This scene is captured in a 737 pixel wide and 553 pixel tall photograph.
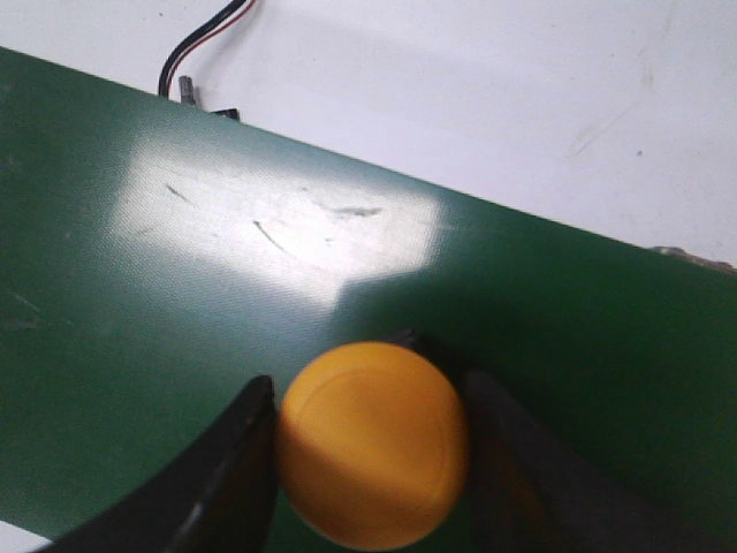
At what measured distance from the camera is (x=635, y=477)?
176 millimetres

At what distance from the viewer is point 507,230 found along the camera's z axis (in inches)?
7.22

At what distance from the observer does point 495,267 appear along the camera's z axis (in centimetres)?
18.3

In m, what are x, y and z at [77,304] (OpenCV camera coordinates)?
(-0.095, 0.014, 0.189)

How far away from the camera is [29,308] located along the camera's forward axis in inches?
7.46

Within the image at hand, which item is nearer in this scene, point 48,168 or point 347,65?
point 48,168

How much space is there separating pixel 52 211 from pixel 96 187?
0.017m

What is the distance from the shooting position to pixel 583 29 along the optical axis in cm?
26.1

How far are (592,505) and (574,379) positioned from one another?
117mm

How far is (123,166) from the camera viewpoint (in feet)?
0.629

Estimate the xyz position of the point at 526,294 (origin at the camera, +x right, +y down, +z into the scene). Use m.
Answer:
(0.052, 0.010, 0.182)

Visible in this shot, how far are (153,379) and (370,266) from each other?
7.9 centimetres

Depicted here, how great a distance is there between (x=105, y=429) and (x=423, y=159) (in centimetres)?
16.7

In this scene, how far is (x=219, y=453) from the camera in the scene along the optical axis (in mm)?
84

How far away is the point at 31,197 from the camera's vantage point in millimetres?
193

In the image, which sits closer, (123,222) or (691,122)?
(123,222)

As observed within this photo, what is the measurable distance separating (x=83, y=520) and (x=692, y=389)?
0.196 m

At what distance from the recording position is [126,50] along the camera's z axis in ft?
0.881

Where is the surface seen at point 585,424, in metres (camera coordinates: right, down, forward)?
(0.069, 0.050, 0.178)

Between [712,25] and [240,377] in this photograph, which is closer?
[240,377]

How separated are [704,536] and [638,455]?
0.126 meters
